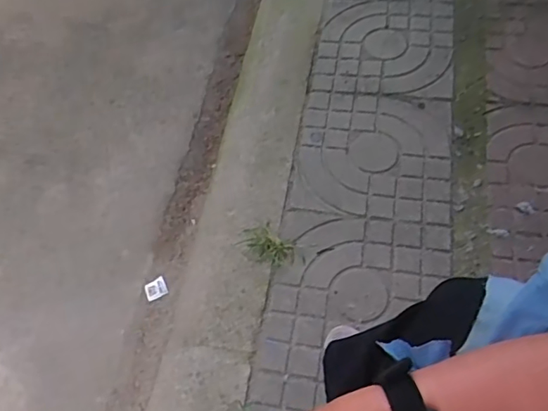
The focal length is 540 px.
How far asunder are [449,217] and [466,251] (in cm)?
7.3

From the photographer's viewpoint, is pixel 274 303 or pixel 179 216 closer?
pixel 274 303

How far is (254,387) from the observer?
2.791 feet

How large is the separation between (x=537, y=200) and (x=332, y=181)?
1.241ft

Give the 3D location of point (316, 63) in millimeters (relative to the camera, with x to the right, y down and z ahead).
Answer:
(95, -320, 1214)

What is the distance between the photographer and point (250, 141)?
44.08 inches

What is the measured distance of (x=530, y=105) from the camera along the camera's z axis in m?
1.130

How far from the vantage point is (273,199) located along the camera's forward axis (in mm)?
1044

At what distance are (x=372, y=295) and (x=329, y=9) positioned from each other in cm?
71.9

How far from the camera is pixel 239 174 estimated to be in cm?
108.6

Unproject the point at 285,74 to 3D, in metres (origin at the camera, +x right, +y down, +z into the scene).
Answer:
(0.027, -0.292, 1.203)

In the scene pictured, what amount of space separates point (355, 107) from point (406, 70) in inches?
6.19

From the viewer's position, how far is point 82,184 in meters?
1.143

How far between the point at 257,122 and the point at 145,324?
469 millimetres

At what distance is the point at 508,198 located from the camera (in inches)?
40.20

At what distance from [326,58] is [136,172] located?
49.3cm

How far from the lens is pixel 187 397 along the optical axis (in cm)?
85.7

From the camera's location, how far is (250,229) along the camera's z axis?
980 mm

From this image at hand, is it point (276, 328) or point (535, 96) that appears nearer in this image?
point (276, 328)

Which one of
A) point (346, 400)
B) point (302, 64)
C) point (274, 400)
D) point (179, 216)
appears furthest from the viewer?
point (302, 64)

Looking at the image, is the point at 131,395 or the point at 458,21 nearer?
the point at 131,395

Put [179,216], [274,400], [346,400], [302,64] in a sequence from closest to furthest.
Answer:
[346,400] → [274,400] → [179,216] → [302,64]

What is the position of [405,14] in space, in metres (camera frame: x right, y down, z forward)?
(0.310, -0.451, 1.275)
